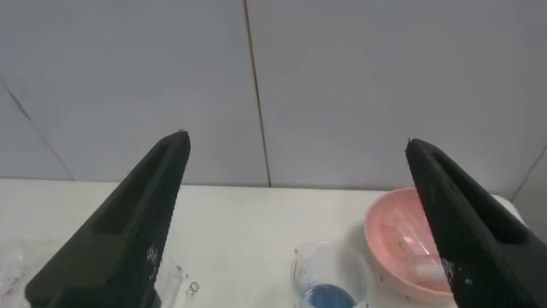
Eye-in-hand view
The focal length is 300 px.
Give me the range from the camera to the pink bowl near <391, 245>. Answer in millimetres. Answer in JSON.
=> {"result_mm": 418}
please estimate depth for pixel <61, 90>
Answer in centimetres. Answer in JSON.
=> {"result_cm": 46.4}
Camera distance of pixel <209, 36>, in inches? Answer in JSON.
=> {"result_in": 14.9}
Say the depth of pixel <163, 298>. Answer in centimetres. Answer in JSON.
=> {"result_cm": 39.5}
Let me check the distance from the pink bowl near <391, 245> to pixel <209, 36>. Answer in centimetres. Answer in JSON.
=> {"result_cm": 36.9}
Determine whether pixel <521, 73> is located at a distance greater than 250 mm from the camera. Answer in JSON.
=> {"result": true}
